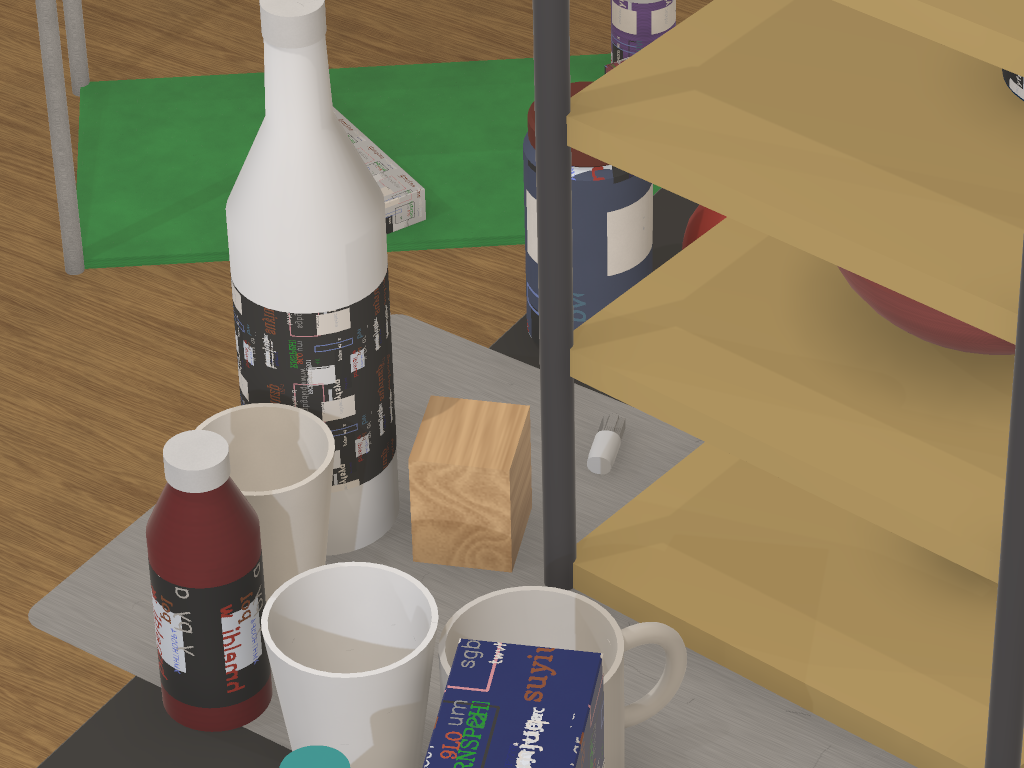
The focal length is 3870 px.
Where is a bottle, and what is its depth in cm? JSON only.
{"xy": [207, 589], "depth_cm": 177.4}
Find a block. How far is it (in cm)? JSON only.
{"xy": [470, 483], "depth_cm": 188.6}
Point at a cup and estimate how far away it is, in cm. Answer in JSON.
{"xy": [353, 639], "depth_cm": 179.7}
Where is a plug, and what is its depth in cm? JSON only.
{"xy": [606, 444], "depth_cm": 197.6}
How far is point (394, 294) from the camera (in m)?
3.487
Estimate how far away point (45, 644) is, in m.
3.114
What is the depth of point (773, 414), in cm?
177.3
